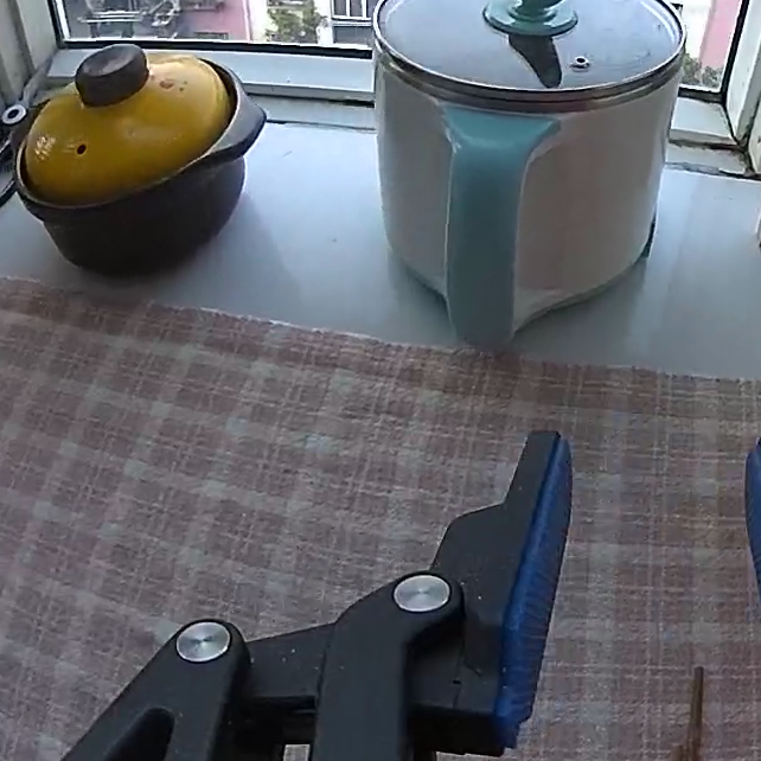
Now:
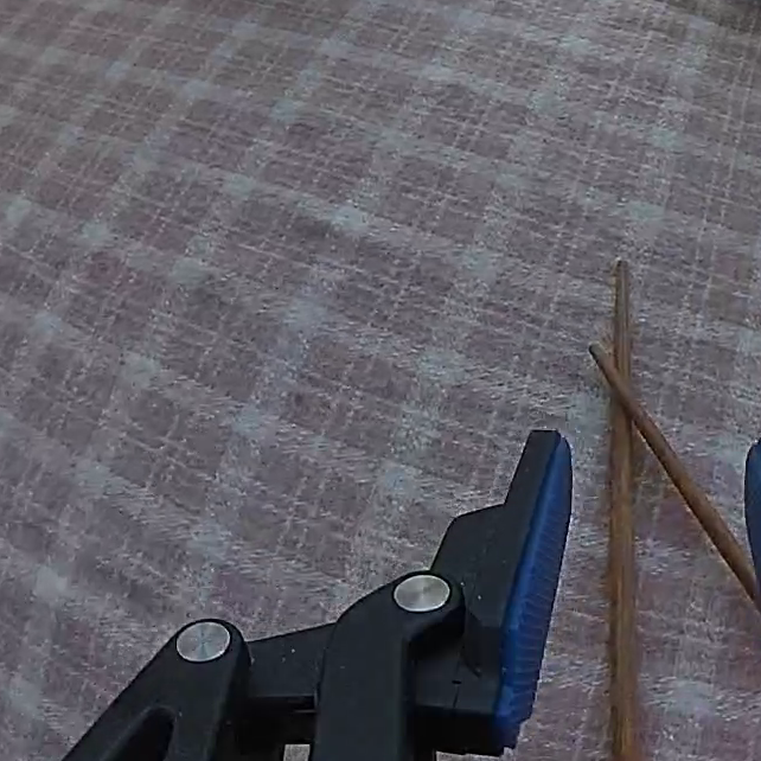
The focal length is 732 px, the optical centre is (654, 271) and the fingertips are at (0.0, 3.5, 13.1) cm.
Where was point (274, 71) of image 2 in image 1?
[94, 493]
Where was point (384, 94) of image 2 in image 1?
[176, 512]
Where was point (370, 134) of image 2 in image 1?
[170, 553]
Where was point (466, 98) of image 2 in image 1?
[236, 513]
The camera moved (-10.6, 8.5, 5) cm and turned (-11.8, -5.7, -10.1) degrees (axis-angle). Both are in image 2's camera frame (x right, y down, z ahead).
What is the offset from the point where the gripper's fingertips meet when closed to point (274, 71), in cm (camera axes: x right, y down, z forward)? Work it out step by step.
Same point in image 1: (94, 493)
Lens distortion: too large to triangulate
Estimated depth ≈ 26.6 cm
Right of the camera ≈ -15.8 cm
Down from the camera ≈ -8.3 cm
From the fingertips = (right, down, depth) - fingertips = (-15.8, -8.3, 26.6) - (0.0, 3.5, 13.1) = (-15.8, -11.8, 13.5) cm
If I closed now, would that point be between the fingertips? no
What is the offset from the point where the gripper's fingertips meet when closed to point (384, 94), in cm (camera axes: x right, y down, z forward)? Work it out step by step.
Same point in image 1: (176, 512)
Lens distortion: too large to triangulate
Estimated depth ≈ 27.0 cm
Right of the camera ≈ -10.7 cm
Down from the camera ≈ -7.0 cm
From the fingertips = (right, down, depth) - fingertips = (-10.7, -7.0, 27.0) - (0.0, 3.5, 13.1) = (-10.7, -10.5, 13.9) cm
If I closed now, would that point be between the fingertips? no
